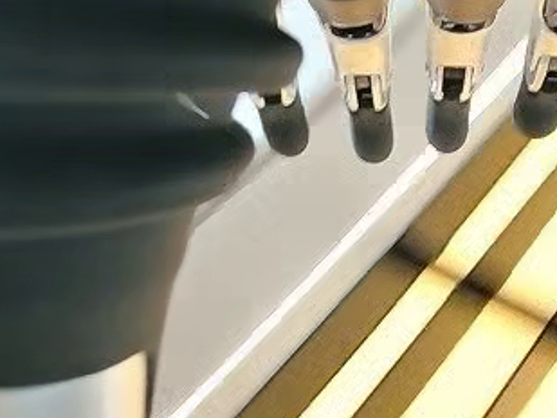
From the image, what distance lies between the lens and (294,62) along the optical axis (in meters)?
0.07

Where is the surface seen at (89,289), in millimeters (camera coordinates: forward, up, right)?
(64, -9, -20)

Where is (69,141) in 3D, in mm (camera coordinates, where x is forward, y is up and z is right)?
(61, 6, -20)

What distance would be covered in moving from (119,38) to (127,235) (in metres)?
0.02

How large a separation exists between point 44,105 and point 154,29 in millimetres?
13

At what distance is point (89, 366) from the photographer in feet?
0.22

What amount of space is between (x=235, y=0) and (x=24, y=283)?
37mm

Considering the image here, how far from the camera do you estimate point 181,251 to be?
72 millimetres

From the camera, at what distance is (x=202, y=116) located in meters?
0.07

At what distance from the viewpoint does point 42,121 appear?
60 millimetres

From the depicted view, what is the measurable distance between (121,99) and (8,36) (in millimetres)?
10

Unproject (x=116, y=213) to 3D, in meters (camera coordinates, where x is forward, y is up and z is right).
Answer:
(0.063, -0.001, -0.016)

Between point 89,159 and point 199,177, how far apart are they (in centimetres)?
1.1

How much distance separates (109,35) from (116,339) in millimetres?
33

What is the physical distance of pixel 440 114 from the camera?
182 millimetres

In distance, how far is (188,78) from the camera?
6.5 cm

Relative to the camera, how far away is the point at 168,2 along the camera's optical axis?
6.2 cm

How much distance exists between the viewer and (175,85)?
6.5cm
